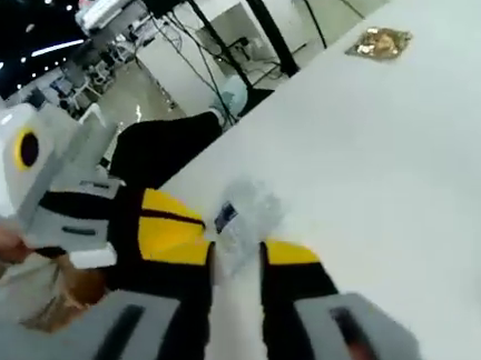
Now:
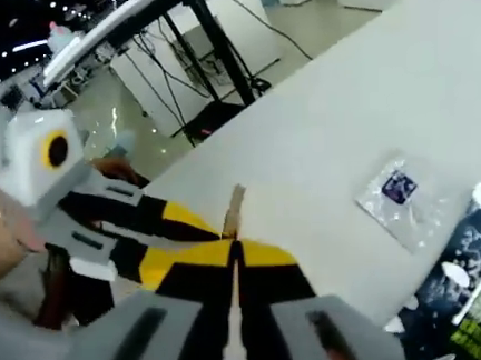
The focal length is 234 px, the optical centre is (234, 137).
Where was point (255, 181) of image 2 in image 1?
[359, 116]
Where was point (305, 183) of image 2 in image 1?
[414, 111]
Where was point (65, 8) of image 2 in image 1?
hidden
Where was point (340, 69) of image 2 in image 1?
[403, 18]
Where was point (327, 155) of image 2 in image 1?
[424, 84]
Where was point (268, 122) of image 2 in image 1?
[350, 64]
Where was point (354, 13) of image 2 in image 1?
out of view
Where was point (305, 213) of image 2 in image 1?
[426, 138]
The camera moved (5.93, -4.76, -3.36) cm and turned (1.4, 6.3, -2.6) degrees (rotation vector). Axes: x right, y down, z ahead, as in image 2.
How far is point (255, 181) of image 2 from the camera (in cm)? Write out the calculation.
Match in image 1: (359, 116)
Lens distortion: too large to triangulate
Estimated depth ≈ 20.4 cm
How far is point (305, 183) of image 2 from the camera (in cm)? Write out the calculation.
Match in image 1: (414, 111)
Lens distortion: too large to triangulate
Estimated depth ≈ 17.9 cm
